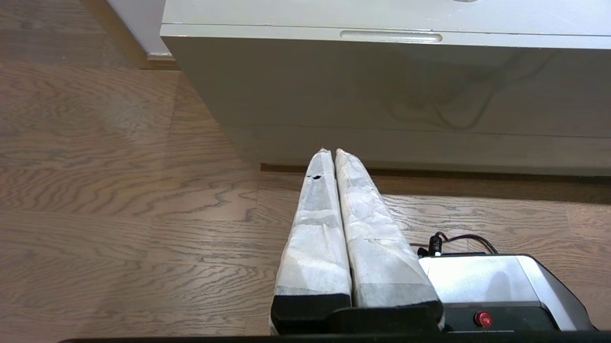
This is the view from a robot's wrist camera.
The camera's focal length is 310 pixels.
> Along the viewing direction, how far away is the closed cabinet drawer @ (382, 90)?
Depth: 18.7in.
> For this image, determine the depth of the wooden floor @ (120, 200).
37.1in or so.
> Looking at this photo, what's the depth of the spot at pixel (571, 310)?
24.1in, roughly.
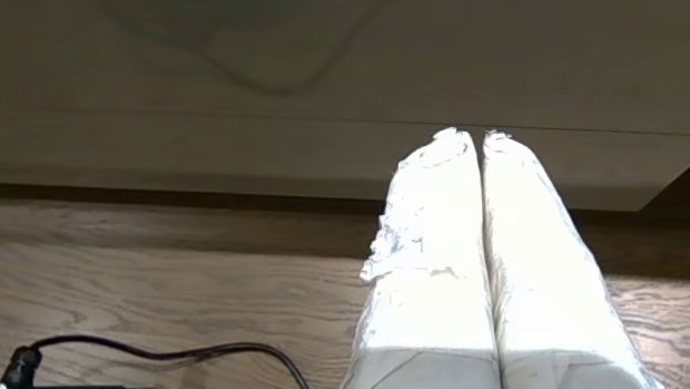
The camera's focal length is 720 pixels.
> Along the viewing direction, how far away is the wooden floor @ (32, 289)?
Depth: 37.3in.
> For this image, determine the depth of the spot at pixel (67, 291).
37.1in or so.
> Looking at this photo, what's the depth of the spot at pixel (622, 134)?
22.5in, roughly.
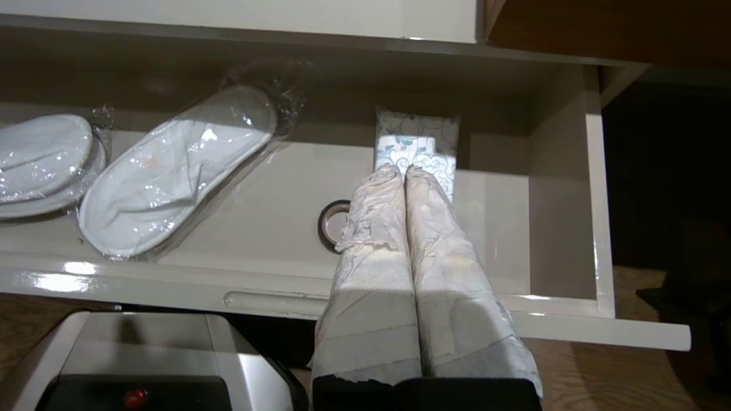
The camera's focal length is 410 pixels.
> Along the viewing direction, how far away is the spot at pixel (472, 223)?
Depth: 20.5in.
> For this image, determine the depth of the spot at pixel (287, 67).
20.4in or so.
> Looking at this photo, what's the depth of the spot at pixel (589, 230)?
15.1in, roughly.
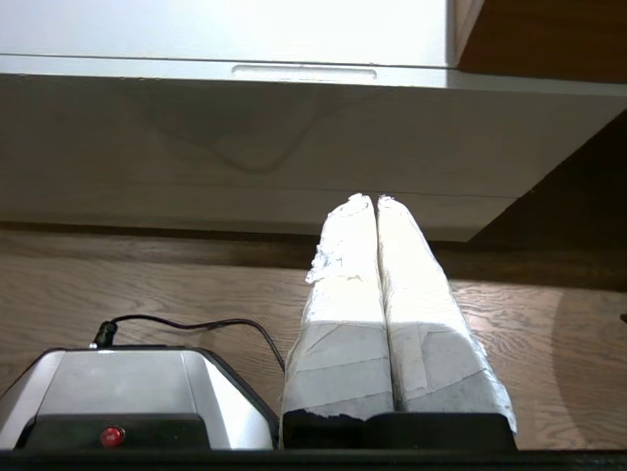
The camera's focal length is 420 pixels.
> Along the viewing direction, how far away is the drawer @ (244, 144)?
Depth: 18.5in.
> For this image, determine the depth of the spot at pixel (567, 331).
33.2in or so.
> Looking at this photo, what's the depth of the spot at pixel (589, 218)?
35.4in, roughly.
